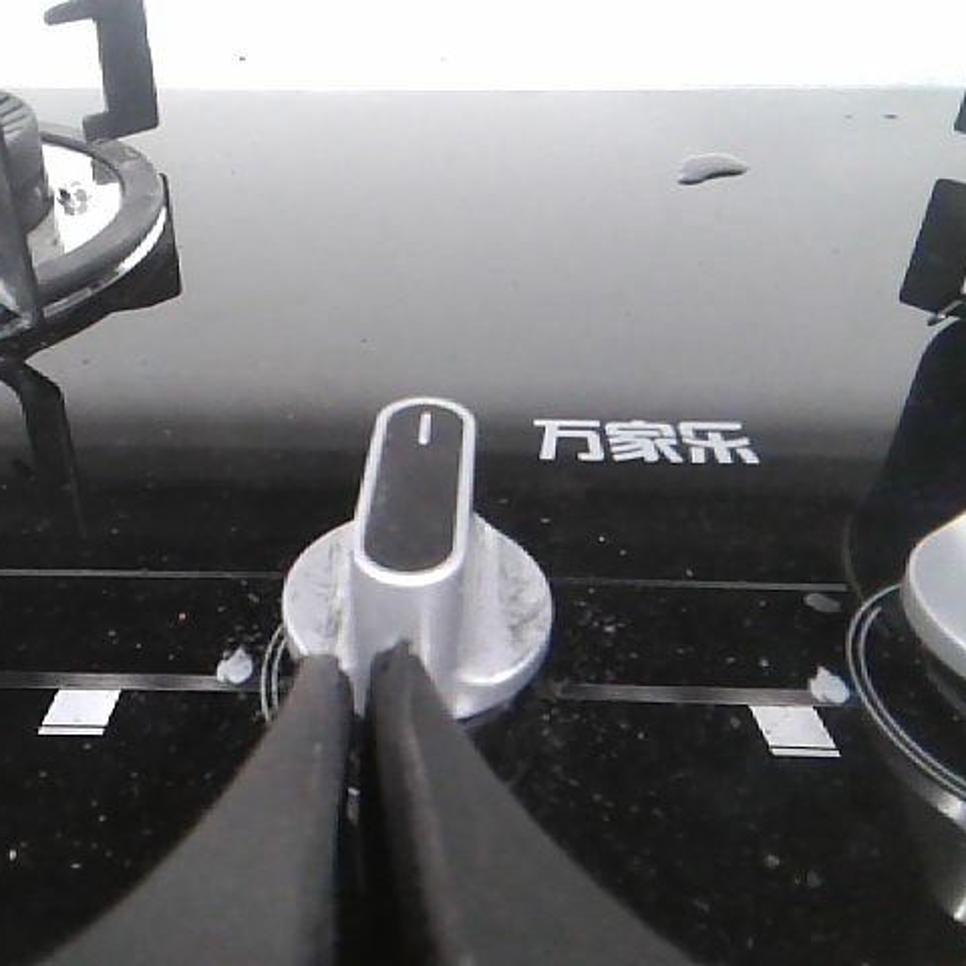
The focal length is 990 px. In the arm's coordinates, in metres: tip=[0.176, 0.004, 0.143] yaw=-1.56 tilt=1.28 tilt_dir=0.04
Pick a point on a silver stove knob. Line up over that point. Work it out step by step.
Silver stove knob: pixel (417, 576)
Where the gripper would land: (364, 878)
Gap right in the image ≈ 0.007 m
Gap up in the image ≈ 0.015 m
Image right, in the arm's axes = (cos(yaw), sin(yaw)) = (cos(-1.56), sin(-1.56)) = (0.011, -1.000)
Image up, in the arm's axes = (-sin(yaw), cos(yaw)) = (1.000, 0.011)
Move = gap right × image right + gap up × image up = 0.007 × (0.011, -1.000) + 0.015 × (1.000, 0.011) = (0.015, -0.007) m
New position = tip + move = (0.176, 0.004) + (0.015, -0.007) = (0.191, -0.003) m
Distance to move = √(0.015² + (-0.007)²) = 0.017 m
Lined up to begin with (within 0.02 m)? 0.017 < 0.02, so yes
